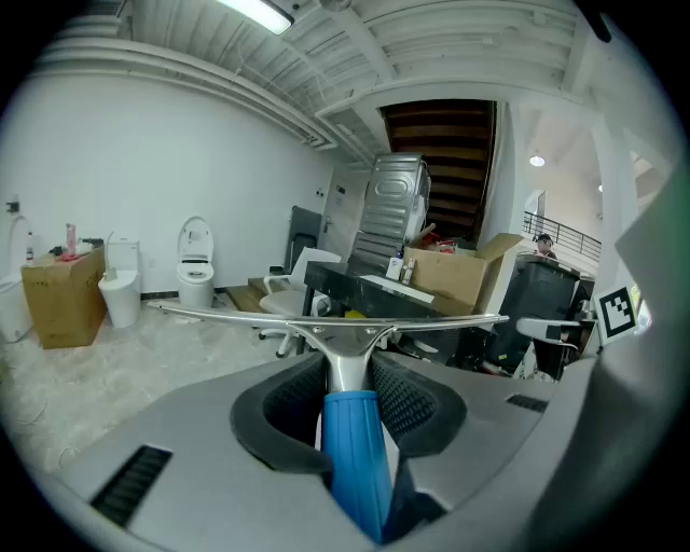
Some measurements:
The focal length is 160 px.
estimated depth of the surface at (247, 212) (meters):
2.00
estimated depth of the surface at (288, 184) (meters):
2.37
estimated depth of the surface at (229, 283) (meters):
2.07
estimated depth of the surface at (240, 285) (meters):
2.23
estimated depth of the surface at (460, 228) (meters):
2.59
